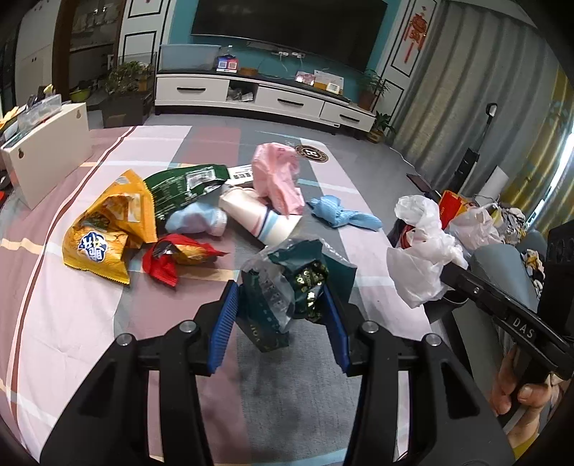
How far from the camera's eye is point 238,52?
1.438 meters

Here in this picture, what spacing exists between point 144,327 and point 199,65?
189.1 cm

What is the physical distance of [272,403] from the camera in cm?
15.1

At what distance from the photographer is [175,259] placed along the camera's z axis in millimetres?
181

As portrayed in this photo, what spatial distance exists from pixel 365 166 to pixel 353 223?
1529 mm

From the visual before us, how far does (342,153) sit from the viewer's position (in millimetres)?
1696

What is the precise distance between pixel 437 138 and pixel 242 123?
6.440 ft

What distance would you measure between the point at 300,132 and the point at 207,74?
36.37 inches

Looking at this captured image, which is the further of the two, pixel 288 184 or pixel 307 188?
pixel 307 188

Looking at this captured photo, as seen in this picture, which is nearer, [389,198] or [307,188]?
[307,188]

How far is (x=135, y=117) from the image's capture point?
1241mm

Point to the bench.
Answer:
(72, 323)

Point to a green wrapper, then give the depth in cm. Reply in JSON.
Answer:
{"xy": [287, 286], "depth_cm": 9.7}

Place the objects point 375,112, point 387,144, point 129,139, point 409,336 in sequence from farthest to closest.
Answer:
point 387,144
point 375,112
point 129,139
point 409,336

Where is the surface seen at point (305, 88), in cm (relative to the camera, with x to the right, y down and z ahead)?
(23.6, -121.5, 160.1)

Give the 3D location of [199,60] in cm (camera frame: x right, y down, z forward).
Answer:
(-62.1, -135.0, 128.2)

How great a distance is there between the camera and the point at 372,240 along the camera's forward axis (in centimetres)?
33.7

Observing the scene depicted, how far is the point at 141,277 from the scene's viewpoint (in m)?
0.201

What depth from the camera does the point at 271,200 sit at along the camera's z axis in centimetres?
24.4
